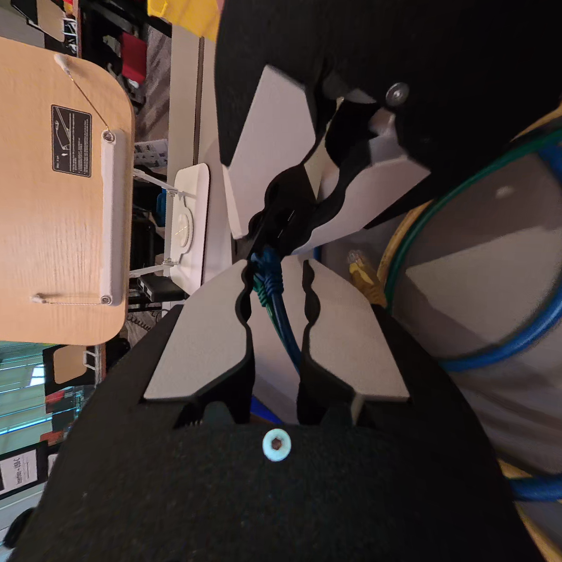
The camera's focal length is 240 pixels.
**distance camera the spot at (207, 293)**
Approx. 0.098 meters

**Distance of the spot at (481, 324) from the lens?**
Approx. 0.127 meters

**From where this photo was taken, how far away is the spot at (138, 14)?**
Approx. 1.953 meters

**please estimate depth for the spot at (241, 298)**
Approx. 0.096 meters

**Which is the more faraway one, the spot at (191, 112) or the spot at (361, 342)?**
The spot at (191, 112)

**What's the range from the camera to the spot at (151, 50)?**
Approx. 3.070 meters

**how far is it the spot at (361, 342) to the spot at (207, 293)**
Approx. 0.062 meters

